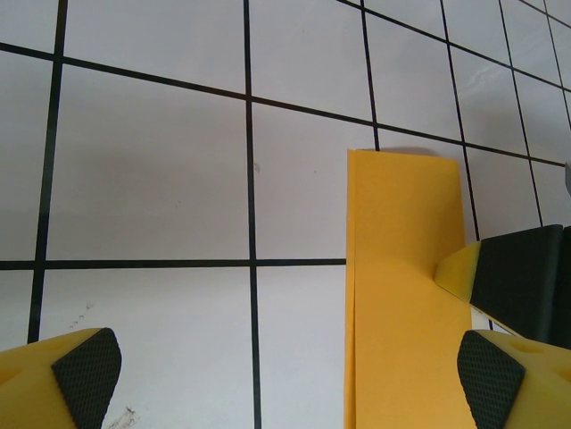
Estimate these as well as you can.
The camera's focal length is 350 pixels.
Q: The spot at pixel <500, 88> and the spot at pixel <279, 295>: distance, in mm? Roughly is fine.
A: 318 millimetres.
Q: The spot at pixel <508, 37> farther than the spot at pixel <279, 295> by, in mm? Roughly is fine.
A: 178 millimetres.
Q: nearer the camera? the spot at pixel <421, 171> or the spot at pixel <500, 88>
A: The spot at pixel <421, 171>.
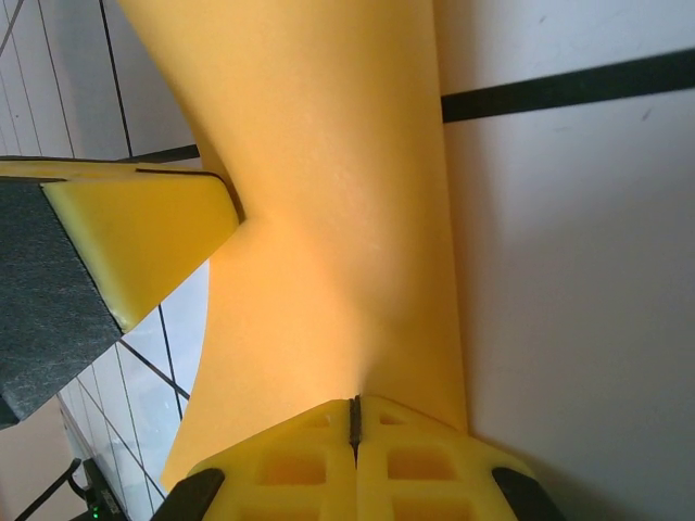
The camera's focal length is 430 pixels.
Q: The spot at pixel <606, 264> and the spot at pixel <108, 41>: distance, in mm? Roughly is fine.
A: 185 millimetres.
Q: The spot at pixel <77, 183> farther than the spot at pixel <483, 226> by, in mm? Roughly is fine.
A: 21 millimetres.
Q: nearer the camera? the spot at pixel <352, 310> or the spot at pixel <606, 264>
A: The spot at pixel <606, 264>.
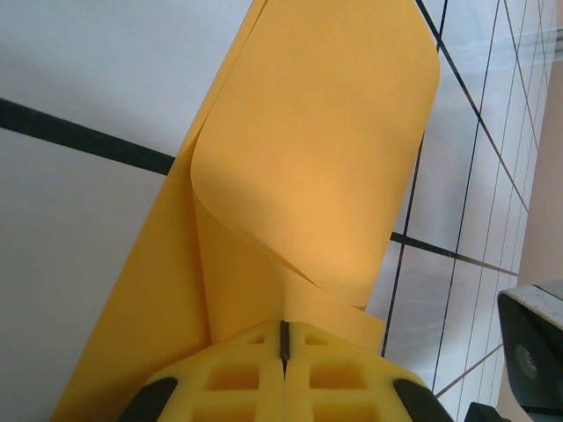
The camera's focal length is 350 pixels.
Q: The spot at pixel <442, 402> and the spot at pixel <327, 216>: distance, in mm? Roughly is fine.
A: 229 millimetres.
Q: nearer the camera? the spot at pixel <384, 76> or the spot at pixel <159, 301>
A: The spot at pixel <159, 301>.
